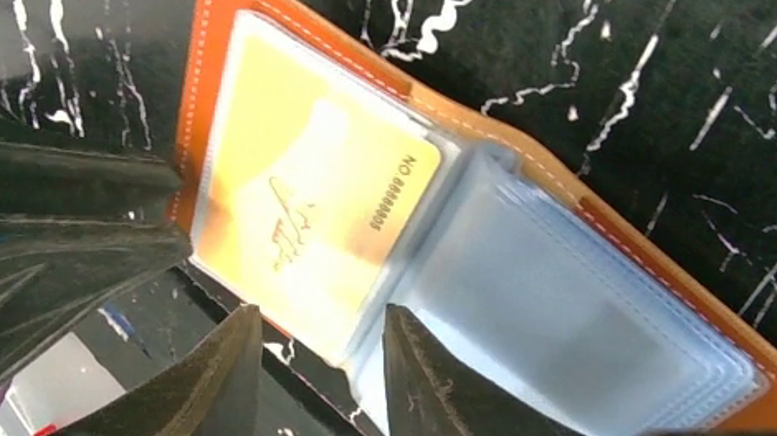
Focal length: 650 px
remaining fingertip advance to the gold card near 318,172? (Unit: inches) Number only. 1.3
